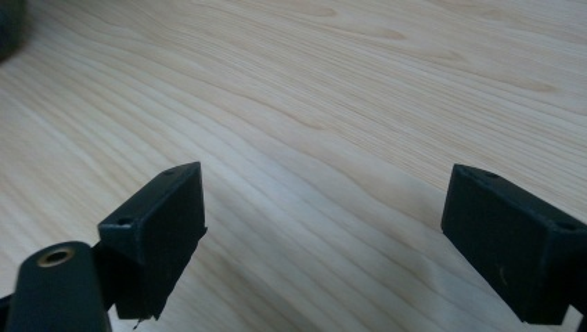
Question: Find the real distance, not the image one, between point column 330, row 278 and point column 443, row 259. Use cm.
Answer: approx 4.3 cm

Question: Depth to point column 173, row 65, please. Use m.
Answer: 0.174 m from the camera.

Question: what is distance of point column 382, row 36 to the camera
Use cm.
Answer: Approximately 18.9 cm.

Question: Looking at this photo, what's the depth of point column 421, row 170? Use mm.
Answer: Approximately 132 mm.

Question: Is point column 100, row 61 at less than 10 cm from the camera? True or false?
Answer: false

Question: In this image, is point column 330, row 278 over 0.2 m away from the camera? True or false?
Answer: false

